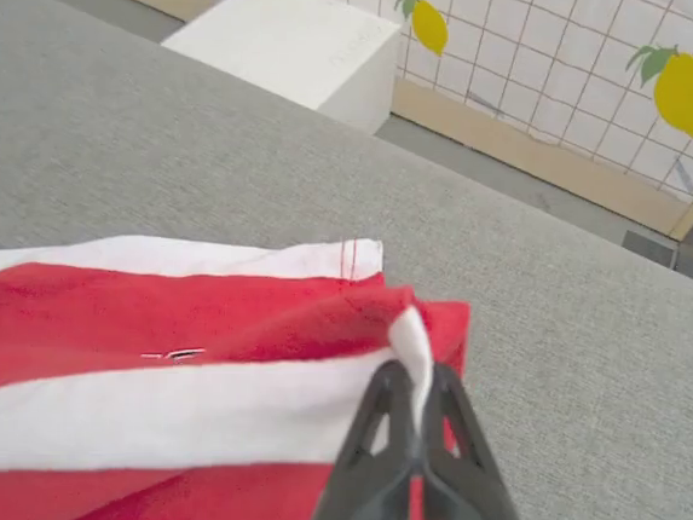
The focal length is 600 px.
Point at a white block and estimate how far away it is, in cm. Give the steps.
Location: (295, 42)
Opposite edges: (214, 6), (393, 83)
Size in pixels = √((393 - 214)² + (83 - 6)²) = 195 px
Actual size ≈ 25.3 cm
Distance from the camera = focal length · actual size / size in pixels = 600 · 25.3 / 195 = 77.8 cm
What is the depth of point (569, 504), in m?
0.235
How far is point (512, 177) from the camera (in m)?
0.884
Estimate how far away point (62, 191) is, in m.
0.286
